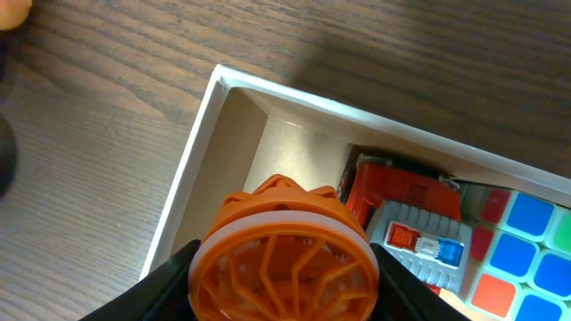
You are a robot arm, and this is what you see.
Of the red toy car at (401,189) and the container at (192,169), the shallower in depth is the container.
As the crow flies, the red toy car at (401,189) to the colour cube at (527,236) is 5 centimeters.
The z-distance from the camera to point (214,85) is 9 centimeters.
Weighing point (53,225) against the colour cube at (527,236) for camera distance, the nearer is the colour cube at (527,236).
